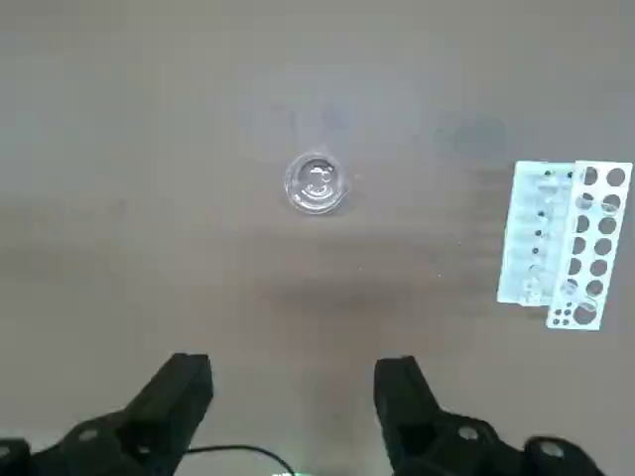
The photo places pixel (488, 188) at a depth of 57.3 cm.
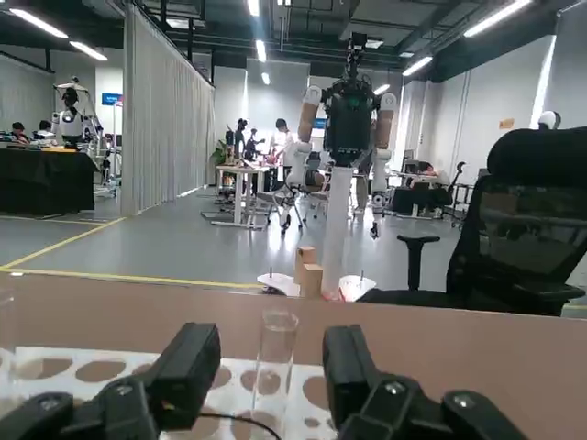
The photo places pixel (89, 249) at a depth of 308.3 cm.
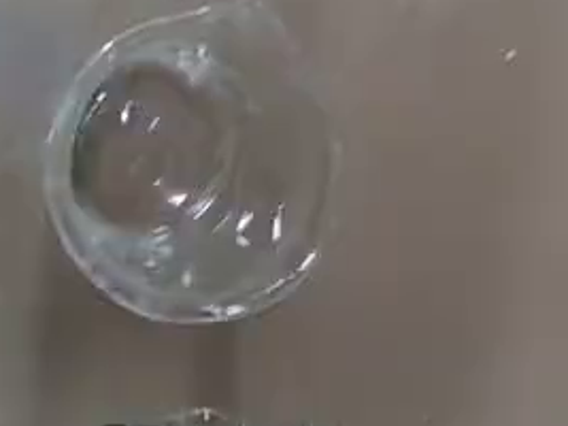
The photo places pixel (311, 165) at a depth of 31.7 cm.
